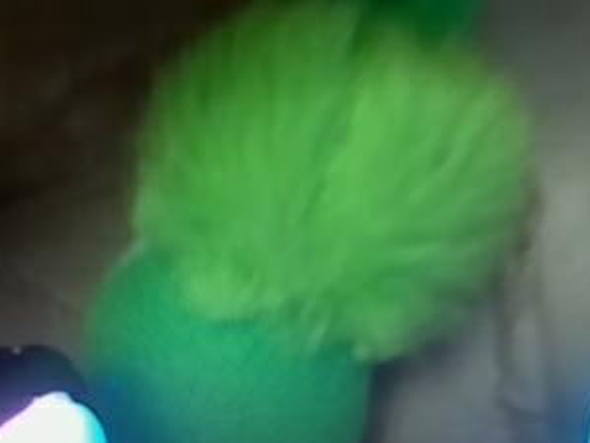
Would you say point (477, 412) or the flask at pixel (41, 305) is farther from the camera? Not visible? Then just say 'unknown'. unknown
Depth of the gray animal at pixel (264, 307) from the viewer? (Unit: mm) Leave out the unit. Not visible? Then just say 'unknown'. unknown
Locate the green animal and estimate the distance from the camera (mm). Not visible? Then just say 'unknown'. (316, 265), 64 mm
